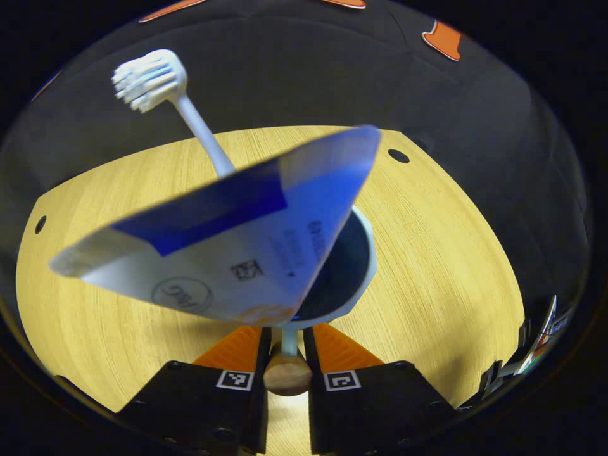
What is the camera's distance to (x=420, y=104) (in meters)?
0.373

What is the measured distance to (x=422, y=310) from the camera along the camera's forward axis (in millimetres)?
190

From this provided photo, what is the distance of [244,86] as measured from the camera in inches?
10.43

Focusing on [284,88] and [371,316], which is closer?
[371,316]

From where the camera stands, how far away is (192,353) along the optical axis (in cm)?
13.8

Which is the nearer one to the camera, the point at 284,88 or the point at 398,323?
the point at 398,323

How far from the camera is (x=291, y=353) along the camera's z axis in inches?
3.22

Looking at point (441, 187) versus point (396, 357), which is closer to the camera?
point (396, 357)

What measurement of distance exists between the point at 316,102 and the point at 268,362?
450 mm

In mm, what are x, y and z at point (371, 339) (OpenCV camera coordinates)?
(71, 126, 167)

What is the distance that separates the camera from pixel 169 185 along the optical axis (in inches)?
9.63

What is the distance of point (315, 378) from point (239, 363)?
3.4cm

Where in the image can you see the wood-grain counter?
(435,253)

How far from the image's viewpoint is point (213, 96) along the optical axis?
262 millimetres

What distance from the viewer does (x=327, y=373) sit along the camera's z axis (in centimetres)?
6.2

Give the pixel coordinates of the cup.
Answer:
[362,266]

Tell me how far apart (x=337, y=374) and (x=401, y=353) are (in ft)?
0.523

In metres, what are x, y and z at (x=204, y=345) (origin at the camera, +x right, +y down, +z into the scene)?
(-0.093, 0.129, 0.146)

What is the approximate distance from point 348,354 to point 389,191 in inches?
11.28
